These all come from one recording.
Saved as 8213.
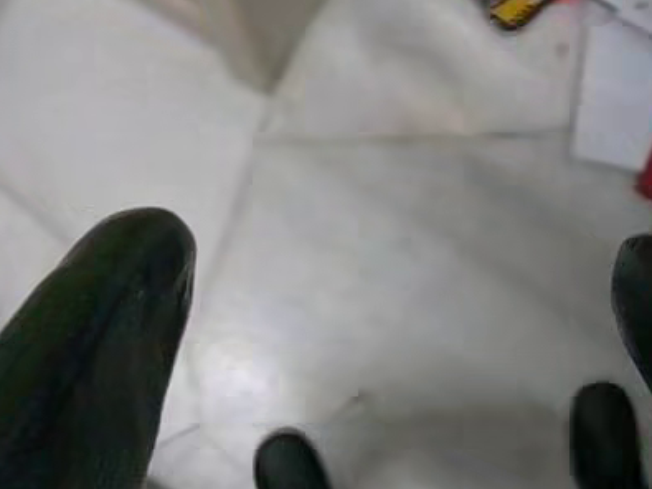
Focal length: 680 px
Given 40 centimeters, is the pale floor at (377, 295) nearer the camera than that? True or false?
False.
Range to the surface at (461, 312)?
About 66.0 centimeters.
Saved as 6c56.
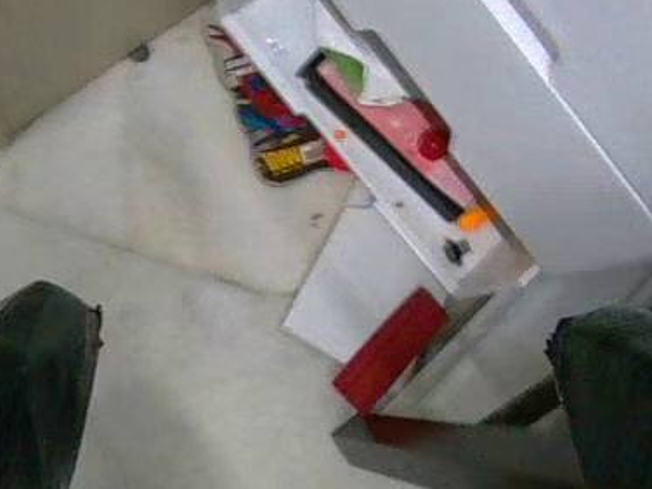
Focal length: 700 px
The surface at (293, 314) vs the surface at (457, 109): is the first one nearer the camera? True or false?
False.
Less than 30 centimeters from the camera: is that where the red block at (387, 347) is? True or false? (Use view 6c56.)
False.
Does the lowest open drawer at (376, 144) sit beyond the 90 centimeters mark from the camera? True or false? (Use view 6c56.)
False.
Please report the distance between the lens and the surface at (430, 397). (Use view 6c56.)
About 69.0 centimeters.
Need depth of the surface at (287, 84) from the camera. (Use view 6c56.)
About 67.7 centimeters.
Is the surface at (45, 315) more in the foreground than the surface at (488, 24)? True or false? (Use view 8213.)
True.
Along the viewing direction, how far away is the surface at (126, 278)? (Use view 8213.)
About 7.8 centimeters.
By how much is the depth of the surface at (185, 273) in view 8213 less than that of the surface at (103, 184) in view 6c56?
57.1 centimeters.
